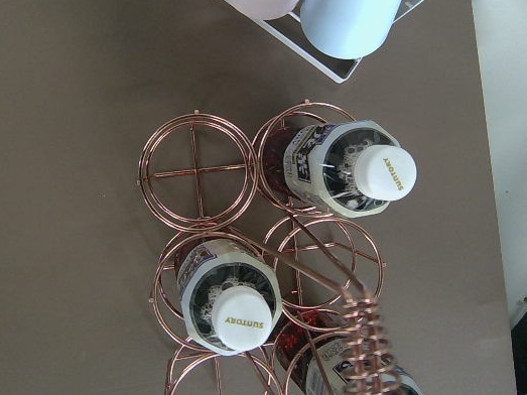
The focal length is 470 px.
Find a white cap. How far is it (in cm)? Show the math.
Pixel: (385, 170)
Edge pixels: (354, 172), (416, 172)
Size in the image = 416 - 354 = 62 px
Real size: about 3.3 cm
Depth = focal length * real size / size in the image = 470 * 3.3 / 62 = 25.0 cm
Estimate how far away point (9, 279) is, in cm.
43.3
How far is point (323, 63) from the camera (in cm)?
46.7
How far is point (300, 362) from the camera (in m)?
0.381
